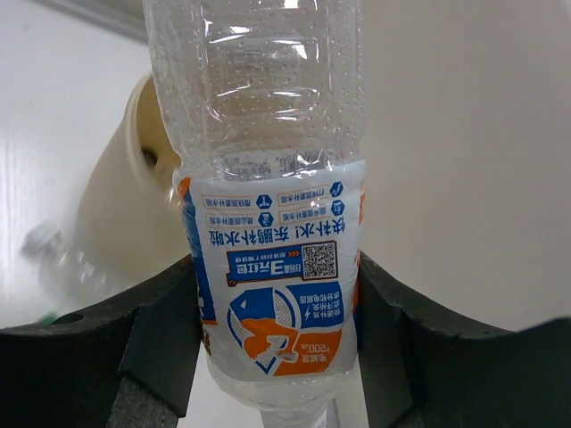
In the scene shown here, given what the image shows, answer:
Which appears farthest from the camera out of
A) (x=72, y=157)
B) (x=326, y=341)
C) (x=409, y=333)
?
(x=72, y=157)

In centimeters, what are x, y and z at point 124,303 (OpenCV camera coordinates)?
(-4.2, 2.3, 8.7)

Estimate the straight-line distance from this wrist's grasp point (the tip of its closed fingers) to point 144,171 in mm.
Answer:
225

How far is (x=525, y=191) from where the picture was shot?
486 mm

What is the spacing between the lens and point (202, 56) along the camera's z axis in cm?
12.0

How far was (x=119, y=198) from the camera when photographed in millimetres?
383

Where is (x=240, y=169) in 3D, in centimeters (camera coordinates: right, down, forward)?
(-1.6, -1.3, 10.8)

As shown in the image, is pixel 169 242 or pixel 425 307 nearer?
pixel 425 307

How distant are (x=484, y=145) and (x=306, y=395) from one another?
1.723 ft

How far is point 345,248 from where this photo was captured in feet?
0.36

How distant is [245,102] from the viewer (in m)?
0.12

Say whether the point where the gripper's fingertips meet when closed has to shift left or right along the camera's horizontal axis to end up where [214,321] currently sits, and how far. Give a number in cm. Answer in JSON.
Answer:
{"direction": "left", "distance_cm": 2.0}

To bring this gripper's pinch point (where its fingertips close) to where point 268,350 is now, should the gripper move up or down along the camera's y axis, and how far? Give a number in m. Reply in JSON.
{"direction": "down", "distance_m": 0.026}

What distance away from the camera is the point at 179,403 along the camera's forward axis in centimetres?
11.1

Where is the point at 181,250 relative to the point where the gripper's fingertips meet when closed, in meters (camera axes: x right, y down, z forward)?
(-0.123, 0.026, 0.255)

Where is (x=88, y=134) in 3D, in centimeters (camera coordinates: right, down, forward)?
(-30.9, -11.7, 52.3)

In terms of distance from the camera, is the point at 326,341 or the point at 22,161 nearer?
the point at 326,341

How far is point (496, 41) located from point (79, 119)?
0.64m

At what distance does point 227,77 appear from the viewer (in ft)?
0.40

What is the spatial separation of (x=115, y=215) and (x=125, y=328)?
37.5 centimetres

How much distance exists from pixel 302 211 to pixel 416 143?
0.56 m

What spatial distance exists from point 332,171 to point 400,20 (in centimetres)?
67.8

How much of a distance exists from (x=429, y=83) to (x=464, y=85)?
0.202 feet

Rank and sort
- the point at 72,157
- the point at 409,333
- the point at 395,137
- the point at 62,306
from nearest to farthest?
the point at 409,333
the point at 62,306
the point at 72,157
the point at 395,137

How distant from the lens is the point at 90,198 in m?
0.48

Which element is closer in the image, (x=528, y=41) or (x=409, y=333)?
(x=409, y=333)

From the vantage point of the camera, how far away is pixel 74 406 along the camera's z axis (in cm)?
6.3
